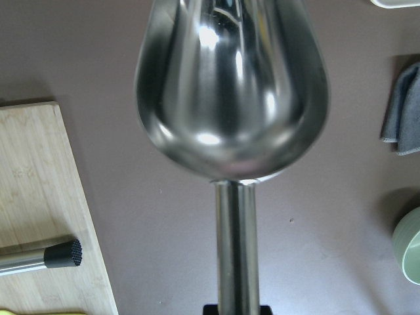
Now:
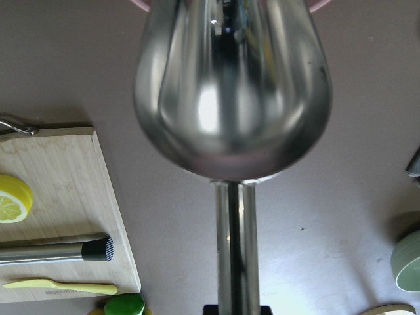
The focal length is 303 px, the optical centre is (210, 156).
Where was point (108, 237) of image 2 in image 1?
[76, 241]
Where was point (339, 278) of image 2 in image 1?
[344, 287]
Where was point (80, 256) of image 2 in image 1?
[42, 264]
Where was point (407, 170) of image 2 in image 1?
[381, 136]
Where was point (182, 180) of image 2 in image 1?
[154, 164]
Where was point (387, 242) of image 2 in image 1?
[384, 230]
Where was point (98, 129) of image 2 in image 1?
[61, 104]
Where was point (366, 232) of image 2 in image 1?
[359, 220]
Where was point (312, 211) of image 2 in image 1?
[297, 195]
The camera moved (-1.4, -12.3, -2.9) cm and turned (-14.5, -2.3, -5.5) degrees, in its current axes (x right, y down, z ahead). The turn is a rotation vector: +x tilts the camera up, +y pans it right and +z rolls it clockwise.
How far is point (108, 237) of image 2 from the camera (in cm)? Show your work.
Match in image 1: (76, 241)
Lens distortion: small
Without the rotation = (76, 241) rotated by (14.5, 2.3, 5.5) degrees = (91, 150)
Disparity in y = 150 - 237 = -87 px
Pixels from centre = 150 - 156 = -6 px
Depth = (focal length * move down - pixels from centre * move ahead) / disparity = (303 * (-12.3) - (-6) * (-2.9)) / (-87) = (-3726.9 - 17.4) / (-87) = -3744.3 / (-87) = 43.0 cm
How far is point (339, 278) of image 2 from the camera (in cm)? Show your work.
Match in image 1: (344, 287)
Lens distortion: small
Without the rotation = (344, 287) rotated by (14.5, 2.3, 5.5) degrees = (339, 217)
Disparity in y = 217 - 278 = -61 px
Pixels from centre = 217 - 156 = 61 px
Depth = (focal length * move down - pixels from centre * move ahead) / disparity = (303 * (-12.3) - 61 * (-2.9)) / (-61) = (-3726.9 - (-176.9)) / (-61) = -3550 / (-61) = 58.2 cm
